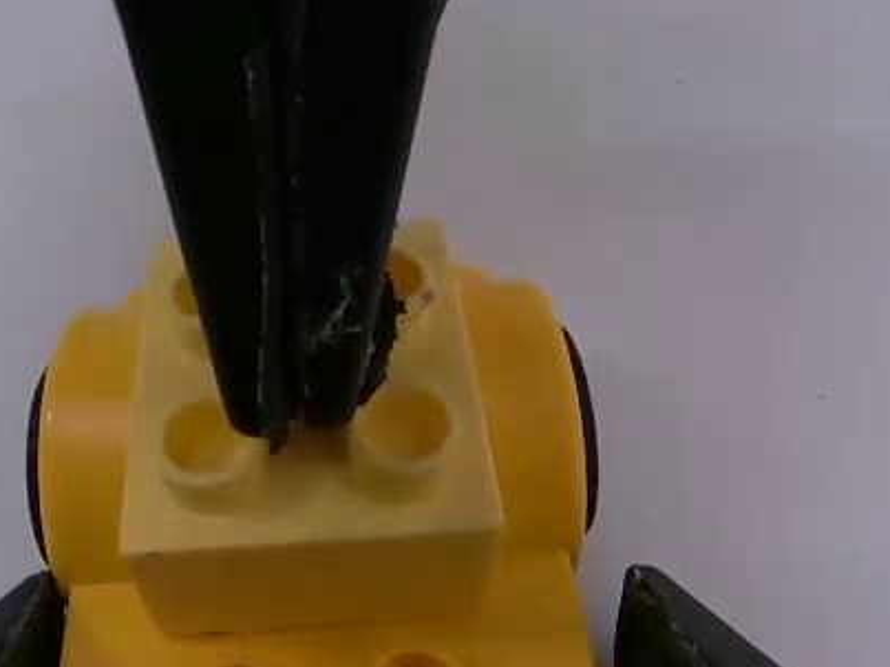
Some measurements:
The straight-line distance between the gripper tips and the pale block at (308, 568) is 2.3cm.
